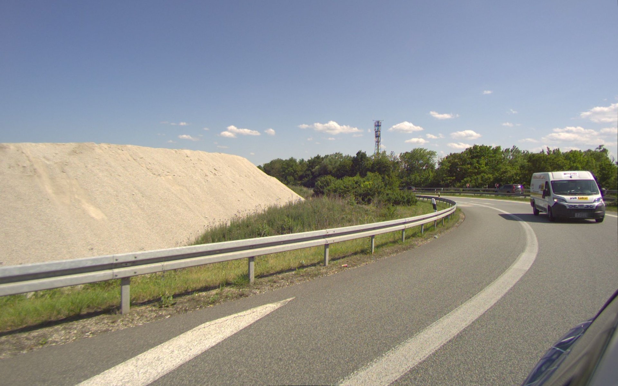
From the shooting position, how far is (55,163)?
26.7 meters

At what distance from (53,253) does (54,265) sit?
918 mm

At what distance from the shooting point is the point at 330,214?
2585 centimetres

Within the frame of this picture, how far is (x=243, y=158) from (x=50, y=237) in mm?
33151

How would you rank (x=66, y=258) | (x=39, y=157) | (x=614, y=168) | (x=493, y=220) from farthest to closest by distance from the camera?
1. (x=614, y=168)
2. (x=39, y=157)
3. (x=66, y=258)
4. (x=493, y=220)

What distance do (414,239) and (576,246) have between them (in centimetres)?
431

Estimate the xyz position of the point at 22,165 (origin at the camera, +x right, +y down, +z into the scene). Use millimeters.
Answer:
(-21999, -1788, 24897)

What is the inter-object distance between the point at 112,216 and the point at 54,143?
10287 mm

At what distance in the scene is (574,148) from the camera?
5515cm

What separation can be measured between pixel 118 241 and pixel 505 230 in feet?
78.9

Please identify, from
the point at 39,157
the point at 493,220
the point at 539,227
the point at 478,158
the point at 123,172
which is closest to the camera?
the point at 539,227

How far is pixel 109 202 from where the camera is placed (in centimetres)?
2607

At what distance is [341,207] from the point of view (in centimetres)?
2955

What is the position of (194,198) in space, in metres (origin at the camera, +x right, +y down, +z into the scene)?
(-11.31, 0.94, 32.68)

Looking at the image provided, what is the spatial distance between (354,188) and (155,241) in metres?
26.2

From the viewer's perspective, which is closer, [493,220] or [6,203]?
[493,220]

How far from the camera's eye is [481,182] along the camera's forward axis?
63844 mm

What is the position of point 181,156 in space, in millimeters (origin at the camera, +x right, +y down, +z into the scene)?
(-15285, -3962, 39604)

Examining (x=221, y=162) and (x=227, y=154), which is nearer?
(x=221, y=162)

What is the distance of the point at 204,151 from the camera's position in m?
44.8

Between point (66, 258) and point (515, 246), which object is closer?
point (515, 246)

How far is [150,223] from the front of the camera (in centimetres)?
2642

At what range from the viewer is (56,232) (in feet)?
70.2
